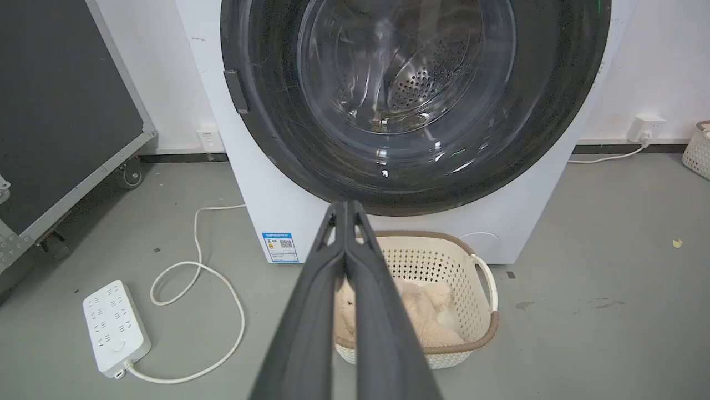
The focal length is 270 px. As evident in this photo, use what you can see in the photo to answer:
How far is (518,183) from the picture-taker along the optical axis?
1.632 ft

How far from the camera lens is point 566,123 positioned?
37.0cm

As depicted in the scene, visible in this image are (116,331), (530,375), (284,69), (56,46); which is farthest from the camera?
(56,46)

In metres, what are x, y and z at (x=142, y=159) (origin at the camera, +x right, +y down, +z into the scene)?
(-0.938, -0.156, 1.195)

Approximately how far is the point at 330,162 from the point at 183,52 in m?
0.815

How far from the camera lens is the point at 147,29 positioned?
0.858 metres

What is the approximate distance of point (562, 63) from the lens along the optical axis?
33.4 centimetres

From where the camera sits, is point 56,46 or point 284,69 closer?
point 284,69

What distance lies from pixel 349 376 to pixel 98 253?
0.843 m

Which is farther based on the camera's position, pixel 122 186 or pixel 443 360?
pixel 122 186

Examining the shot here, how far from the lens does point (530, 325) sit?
0.565 metres

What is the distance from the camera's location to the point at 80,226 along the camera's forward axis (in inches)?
35.77

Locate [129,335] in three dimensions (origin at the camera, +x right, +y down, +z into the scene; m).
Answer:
(-0.482, 0.307, 0.568)

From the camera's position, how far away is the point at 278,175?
20.24 inches

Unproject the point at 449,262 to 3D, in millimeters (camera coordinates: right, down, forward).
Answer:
(208, 148, 583)

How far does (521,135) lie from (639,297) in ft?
1.829

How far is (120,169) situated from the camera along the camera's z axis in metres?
0.997

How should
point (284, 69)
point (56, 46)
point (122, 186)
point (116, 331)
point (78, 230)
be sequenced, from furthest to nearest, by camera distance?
point (122, 186) > point (78, 230) > point (56, 46) > point (116, 331) > point (284, 69)

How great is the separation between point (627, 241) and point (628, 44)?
0.619 meters

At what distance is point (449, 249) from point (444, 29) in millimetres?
409

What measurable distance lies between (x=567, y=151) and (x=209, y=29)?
58.9cm

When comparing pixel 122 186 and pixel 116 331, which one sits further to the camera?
pixel 122 186

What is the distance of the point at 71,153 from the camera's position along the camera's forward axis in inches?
30.35
